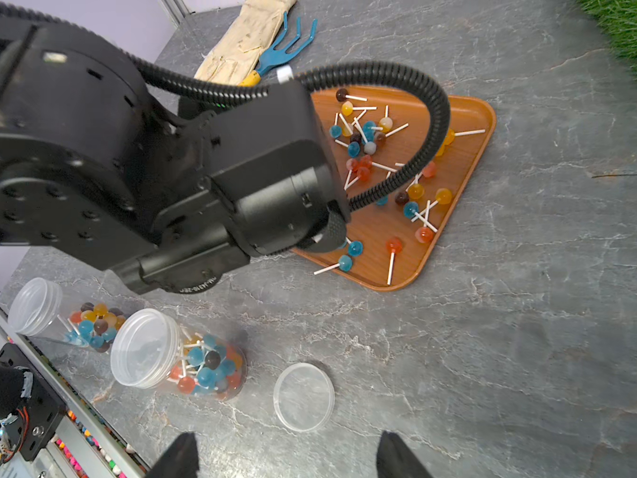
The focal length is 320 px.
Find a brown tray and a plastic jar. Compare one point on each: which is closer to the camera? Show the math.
Brown tray: at (377, 223), depth ≈ 33.0 cm
Plastic jar: at (164, 356), depth ≈ 23.5 cm
Depths: 23.5 < 33.0
Closer to the camera: plastic jar
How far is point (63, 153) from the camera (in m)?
0.101
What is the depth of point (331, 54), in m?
0.473
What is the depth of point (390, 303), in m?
0.297
